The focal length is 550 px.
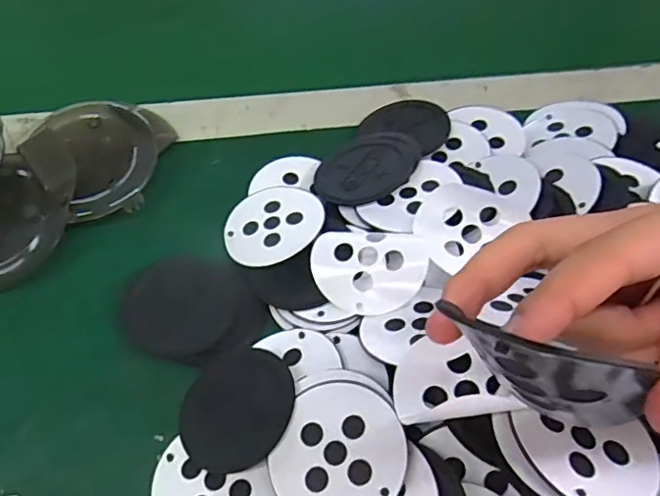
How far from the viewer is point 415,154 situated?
34.6 centimetres

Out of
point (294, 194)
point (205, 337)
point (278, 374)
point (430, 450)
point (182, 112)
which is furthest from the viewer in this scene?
point (182, 112)

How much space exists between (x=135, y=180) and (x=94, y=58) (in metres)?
0.67

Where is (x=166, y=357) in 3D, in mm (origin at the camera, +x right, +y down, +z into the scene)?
(-89, 59, 293)

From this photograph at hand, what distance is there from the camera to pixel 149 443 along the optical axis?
26.8cm

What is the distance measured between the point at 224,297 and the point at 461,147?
18.1cm

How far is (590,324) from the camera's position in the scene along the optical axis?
0.18 metres

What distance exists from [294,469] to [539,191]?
0.643ft

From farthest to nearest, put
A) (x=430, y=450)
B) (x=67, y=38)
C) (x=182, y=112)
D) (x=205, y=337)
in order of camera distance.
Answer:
(x=67, y=38) → (x=182, y=112) → (x=205, y=337) → (x=430, y=450)

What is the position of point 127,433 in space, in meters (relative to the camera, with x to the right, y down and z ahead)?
(-0.102, 0.094, 0.271)

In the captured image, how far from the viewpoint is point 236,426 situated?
0.26m

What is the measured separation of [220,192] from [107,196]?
0.07 m

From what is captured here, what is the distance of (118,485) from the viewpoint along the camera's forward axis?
0.26 meters

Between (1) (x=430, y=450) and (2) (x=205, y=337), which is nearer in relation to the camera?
(1) (x=430, y=450)

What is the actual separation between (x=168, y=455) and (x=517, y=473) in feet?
0.53

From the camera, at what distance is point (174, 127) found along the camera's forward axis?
14.97 inches

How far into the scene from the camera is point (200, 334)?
301 millimetres

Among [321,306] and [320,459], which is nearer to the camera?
[320,459]

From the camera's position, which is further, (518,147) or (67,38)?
(67,38)

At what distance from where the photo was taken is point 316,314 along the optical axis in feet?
0.97

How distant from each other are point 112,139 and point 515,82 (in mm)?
293

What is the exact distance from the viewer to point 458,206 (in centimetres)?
30.9

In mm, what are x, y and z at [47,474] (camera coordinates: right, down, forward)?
(-138, 111, 258)
